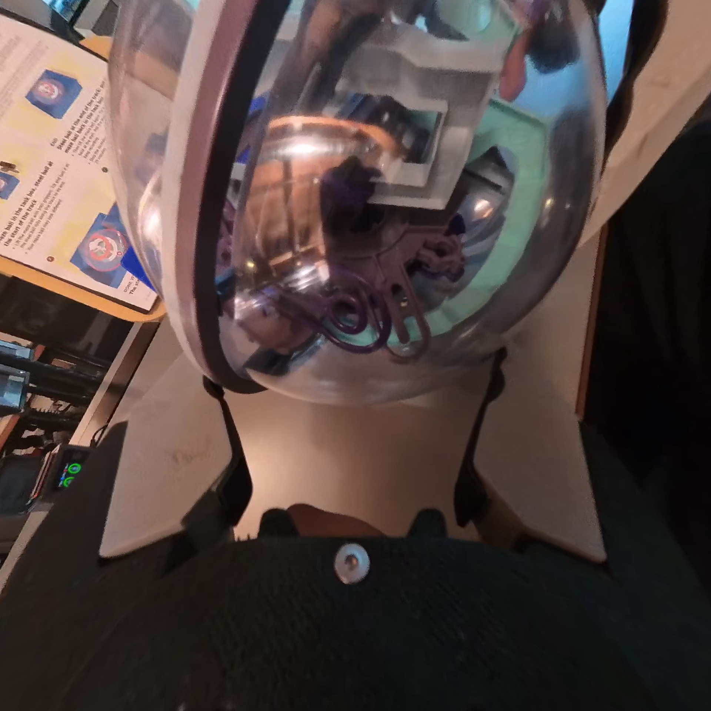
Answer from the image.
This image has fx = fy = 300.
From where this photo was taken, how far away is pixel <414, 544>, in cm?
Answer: 5.2 centimetres
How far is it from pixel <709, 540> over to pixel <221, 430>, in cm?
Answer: 29.0 centimetres
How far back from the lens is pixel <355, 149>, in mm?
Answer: 61 millimetres
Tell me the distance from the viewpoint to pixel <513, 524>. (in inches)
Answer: 2.3 inches
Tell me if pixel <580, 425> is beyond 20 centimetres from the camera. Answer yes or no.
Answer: no
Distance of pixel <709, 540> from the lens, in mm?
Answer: 184 millimetres
